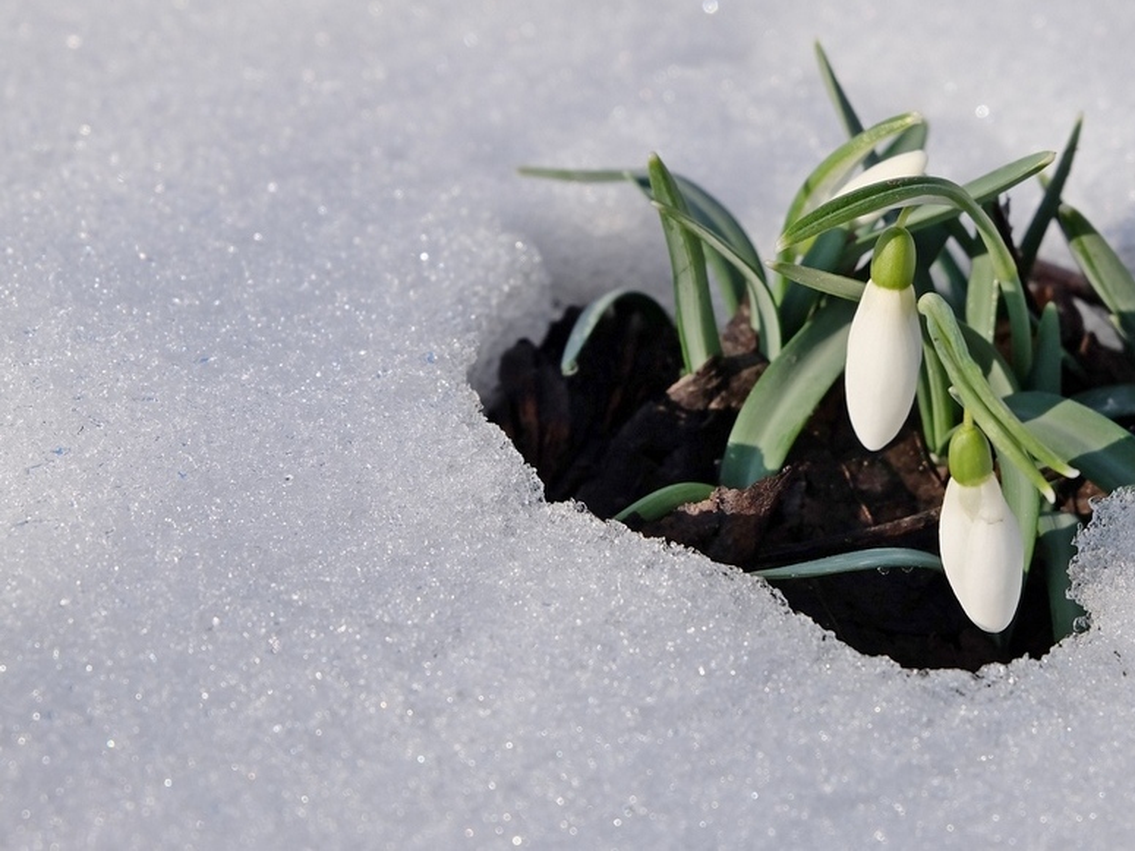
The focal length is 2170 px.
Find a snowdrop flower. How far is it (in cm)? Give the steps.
Position in the image: (885, 344)
Opposite edges: (873, 450), (897, 227)
Size in pixels = sqrt((897 - 873)**2 + (450 - 227)**2) = 224 px
Actual size ~ 2.4 cm
Depth = focal length * actual size / size in pixels = 2170 * 2.4 / 224 = 23.2 cm
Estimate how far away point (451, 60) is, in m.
0.349
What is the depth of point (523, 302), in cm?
29.8
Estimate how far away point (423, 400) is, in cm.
26.5
